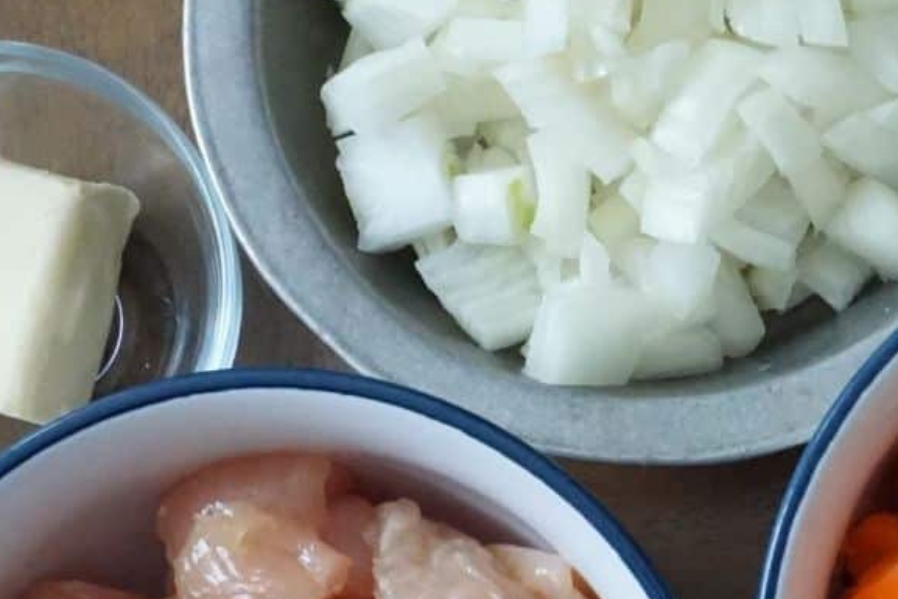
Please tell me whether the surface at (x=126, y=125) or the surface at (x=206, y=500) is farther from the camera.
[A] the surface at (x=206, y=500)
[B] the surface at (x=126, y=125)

B

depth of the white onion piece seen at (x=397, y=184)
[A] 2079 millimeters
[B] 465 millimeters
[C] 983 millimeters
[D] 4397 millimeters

B

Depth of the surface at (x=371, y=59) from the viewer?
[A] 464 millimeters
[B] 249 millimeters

A

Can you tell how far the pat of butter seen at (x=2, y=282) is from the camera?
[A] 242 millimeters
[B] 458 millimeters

B

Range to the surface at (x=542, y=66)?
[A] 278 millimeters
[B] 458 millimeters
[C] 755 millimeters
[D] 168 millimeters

B

